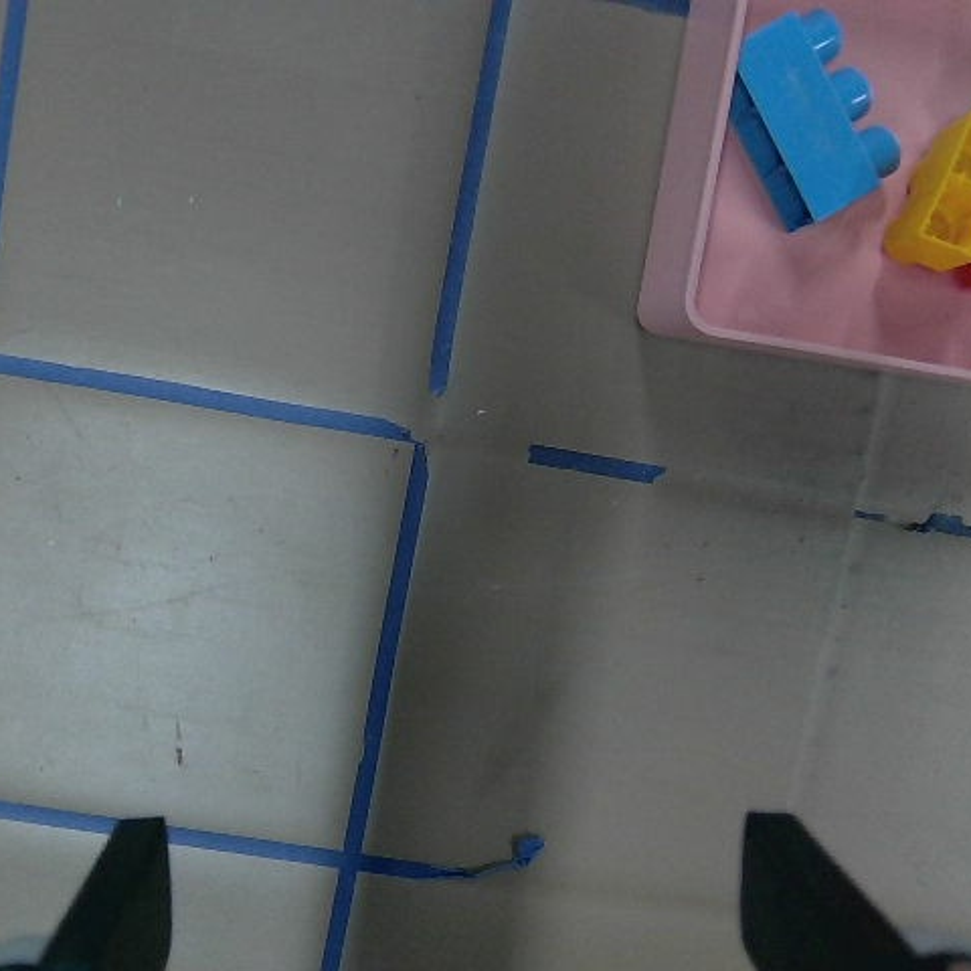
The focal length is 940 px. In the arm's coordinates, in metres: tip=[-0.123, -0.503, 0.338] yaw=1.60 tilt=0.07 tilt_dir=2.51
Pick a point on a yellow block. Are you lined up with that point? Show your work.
Yellow block: pixel (963, 181)
Spot straight below the gripper: (387, 562)
Error right in the image ≈ 0.274 m
Error up in the image ≈ 0.183 m
Image right, in the arm's axes = (cos(yaw), sin(yaw)) = (cos(1.60), sin(1.60)) = (-0.029, 1.000)
Image up, in the arm's axes = (-sin(yaw), cos(yaw)) = (-1.000, -0.029)
Move = error right × image right + error up × image up = 0.274 × (-0.029, 1.000) + 0.183 × (-1.000, -0.029) = (-0.191, 0.269) m
Goal = tip + move = (-0.123, -0.503) + (-0.191, 0.269) = (-0.314, -0.234) m
Distance to move = √((-0.191)² + 0.269²) = 0.330 m
Lined up (within 0.02 m)? 0.330 ≥ 0.02, so no
